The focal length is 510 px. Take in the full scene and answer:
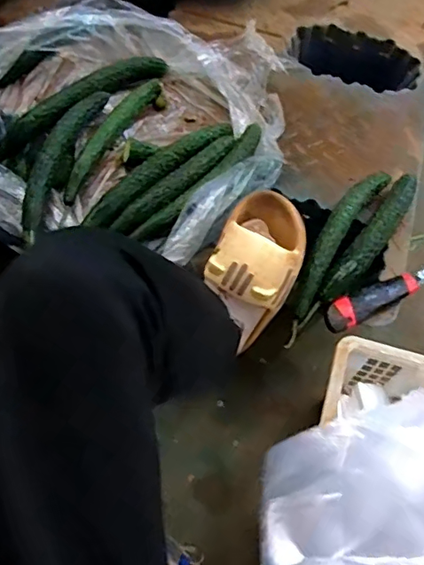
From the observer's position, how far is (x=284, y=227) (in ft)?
2.10

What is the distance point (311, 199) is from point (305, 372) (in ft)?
0.91

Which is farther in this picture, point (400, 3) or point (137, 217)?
point (400, 3)

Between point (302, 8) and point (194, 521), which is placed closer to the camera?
point (194, 521)

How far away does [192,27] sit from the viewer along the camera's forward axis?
36.71 inches

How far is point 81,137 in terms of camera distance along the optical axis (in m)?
0.79

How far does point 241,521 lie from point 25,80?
78.0cm

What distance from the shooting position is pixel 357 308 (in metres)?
0.67

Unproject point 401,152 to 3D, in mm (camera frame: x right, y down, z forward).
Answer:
(310, -214, 821)

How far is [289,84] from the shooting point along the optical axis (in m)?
0.87

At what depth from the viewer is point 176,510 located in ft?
2.26

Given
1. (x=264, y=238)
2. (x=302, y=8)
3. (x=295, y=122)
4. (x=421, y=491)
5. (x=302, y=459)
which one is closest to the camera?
(x=421, y=491)

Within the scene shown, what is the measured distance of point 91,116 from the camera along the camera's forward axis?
0.80m

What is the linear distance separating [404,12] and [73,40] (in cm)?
64.2

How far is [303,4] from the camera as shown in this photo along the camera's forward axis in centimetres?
96.1

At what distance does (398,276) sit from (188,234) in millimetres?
294

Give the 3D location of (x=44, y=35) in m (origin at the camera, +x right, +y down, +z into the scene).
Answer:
(-0.271, -0.401, 0.800)

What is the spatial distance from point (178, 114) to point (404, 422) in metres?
0.58

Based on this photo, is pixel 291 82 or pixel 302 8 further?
pixel 302 8

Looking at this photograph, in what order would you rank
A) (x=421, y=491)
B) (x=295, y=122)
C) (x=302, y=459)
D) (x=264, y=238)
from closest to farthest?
(x=421, y=491)
(x=302, y=459)
(x=264, y=238)
(x=295, y=122)

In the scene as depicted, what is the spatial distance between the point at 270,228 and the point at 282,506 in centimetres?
32.4

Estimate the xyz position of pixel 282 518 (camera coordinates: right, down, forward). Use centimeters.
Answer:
(7.4, 24.6, 54.1)

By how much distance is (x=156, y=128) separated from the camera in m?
0.82
